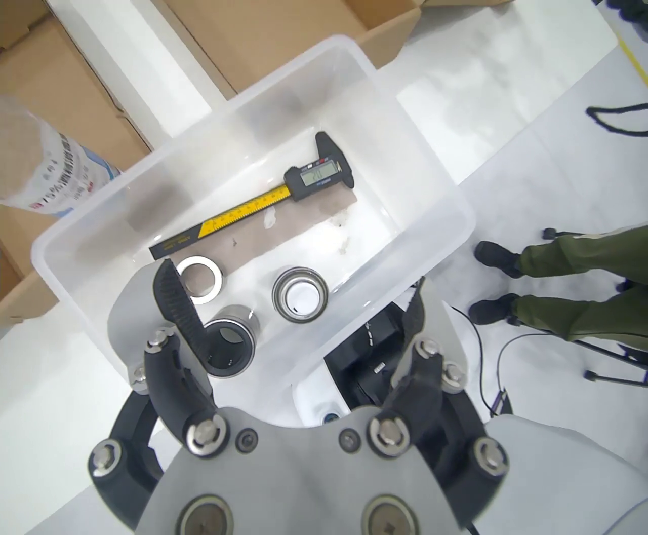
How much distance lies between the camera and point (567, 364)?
1.151 m

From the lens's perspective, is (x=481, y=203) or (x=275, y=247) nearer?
(x=275, y=247)

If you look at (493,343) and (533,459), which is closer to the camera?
(533,459)

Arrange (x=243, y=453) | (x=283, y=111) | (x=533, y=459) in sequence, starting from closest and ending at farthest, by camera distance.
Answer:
1. (x=243, y=453)
2. (x=283, y=111)
3. (x=533, y=459)

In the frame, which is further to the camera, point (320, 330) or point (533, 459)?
point (533, 459)

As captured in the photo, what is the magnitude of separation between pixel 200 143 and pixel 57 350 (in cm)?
27.5

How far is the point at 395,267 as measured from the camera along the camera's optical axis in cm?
23.2

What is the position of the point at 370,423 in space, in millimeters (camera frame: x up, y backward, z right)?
(-39, -60, 16)

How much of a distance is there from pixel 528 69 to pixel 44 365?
74.4 cm

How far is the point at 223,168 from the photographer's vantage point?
258 millimetres

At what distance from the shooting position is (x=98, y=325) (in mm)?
174

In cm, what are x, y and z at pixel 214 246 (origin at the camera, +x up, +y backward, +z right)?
(2.6, -26.6, -10.1)

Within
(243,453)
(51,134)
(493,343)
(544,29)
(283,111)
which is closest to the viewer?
(243,453)

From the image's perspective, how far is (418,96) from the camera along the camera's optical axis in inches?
11.73

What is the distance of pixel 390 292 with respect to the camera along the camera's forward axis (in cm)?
19.4

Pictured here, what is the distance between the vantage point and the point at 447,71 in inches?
11.95

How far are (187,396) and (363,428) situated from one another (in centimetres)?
5.1

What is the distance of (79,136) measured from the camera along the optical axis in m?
0.248

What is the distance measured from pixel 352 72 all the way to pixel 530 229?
142.2cm

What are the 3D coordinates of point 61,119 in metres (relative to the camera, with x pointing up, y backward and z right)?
(0.169, -0.245, -0.275)

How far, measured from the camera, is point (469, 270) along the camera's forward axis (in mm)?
1093

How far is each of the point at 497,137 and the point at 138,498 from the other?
463 mm

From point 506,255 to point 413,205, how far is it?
3.632ft
